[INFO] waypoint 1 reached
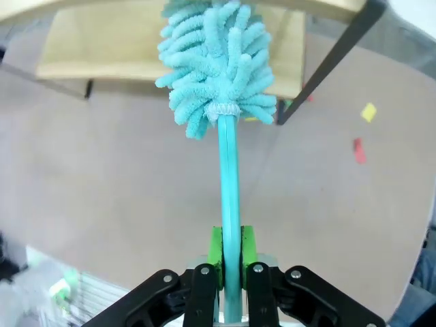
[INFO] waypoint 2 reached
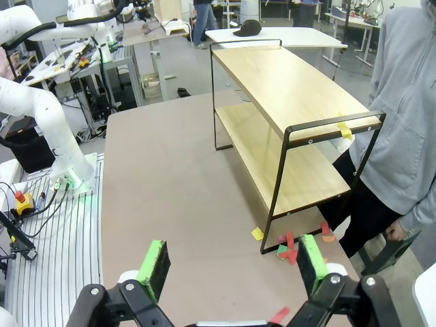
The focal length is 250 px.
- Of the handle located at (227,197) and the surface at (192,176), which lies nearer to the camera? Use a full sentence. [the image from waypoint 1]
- Of the handle located at (227,197) and the surface at (192,176), the shallower in depth is the handle located at (227,197).
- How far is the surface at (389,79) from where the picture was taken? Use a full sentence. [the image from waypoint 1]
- Seen from the camera, the surface at (389,79) lies at a depth of 0.405m.
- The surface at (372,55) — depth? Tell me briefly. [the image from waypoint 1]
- From the lens, the surface at (372,55) is about 0.406m away.
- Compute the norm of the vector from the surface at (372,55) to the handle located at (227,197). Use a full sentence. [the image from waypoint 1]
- The distance of the surface at (372,55) from the handle located at (227,197) is about 0.499m.
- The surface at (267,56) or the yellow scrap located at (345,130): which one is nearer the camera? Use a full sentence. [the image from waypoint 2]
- Comparing how far the surface at (267,56) and the yellow scrap located at (345,130) are from the camera, the nearer is the yellow scrap located at (345,130).
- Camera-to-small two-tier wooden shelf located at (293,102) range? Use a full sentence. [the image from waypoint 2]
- The estimated depth of the small two-tier wooden shelf located at (293,102) from the camera is 0.398m.
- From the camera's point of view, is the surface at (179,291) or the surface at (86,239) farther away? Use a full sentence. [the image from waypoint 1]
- Of the surface at (86,239) and the surface at (179,291), the one sitting further away is the surface at (86,239).
